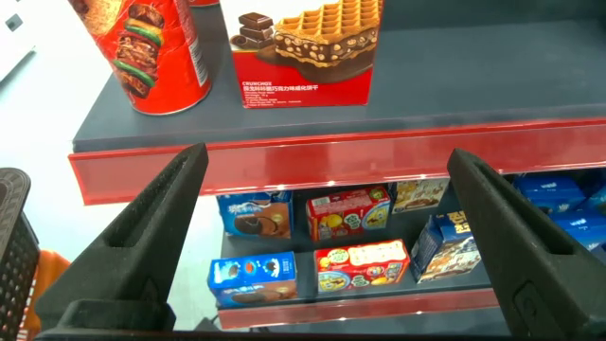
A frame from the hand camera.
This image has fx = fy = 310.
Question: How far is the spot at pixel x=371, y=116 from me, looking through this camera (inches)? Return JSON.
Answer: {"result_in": 9.2}

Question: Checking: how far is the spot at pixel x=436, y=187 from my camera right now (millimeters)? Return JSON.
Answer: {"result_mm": 601}

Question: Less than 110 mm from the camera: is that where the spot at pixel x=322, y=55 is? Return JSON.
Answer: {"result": false}

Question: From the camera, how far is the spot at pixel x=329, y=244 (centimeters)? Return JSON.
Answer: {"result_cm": 61.4}

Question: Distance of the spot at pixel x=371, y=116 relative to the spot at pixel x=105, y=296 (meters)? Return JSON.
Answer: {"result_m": 0.204}

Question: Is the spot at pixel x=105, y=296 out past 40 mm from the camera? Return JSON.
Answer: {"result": true}

